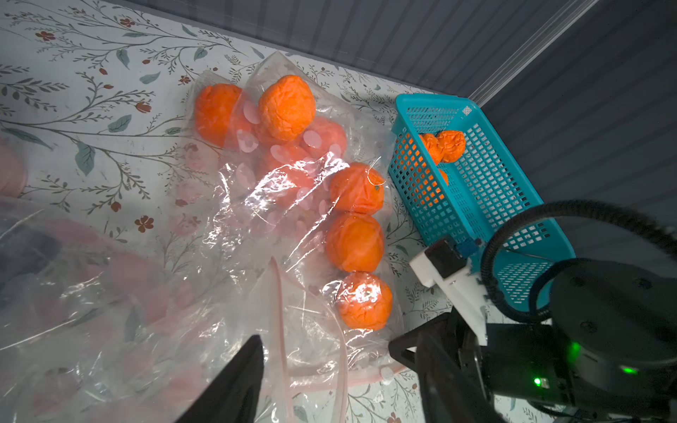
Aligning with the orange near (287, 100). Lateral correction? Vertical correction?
left by 5.3 centimetres and up by 7.2 centimetres
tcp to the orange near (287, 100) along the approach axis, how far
20.7 centimetres
